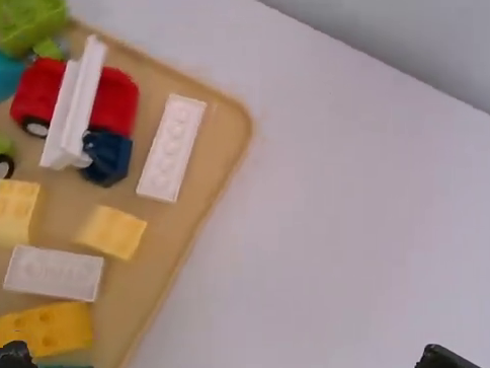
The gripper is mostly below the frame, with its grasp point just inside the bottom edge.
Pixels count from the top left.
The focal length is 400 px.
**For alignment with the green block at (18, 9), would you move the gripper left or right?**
left

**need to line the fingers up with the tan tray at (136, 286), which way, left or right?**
left

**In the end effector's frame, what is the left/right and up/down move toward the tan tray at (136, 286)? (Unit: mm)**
left 65, down 101

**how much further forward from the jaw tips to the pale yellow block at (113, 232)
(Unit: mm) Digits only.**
185

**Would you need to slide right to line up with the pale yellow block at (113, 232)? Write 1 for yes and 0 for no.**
0

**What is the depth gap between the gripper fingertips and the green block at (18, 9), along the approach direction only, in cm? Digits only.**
30.8

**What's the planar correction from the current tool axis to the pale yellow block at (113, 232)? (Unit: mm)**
left 79, down 61

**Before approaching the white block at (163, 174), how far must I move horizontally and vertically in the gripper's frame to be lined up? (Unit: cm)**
left 4.8, down 3.3

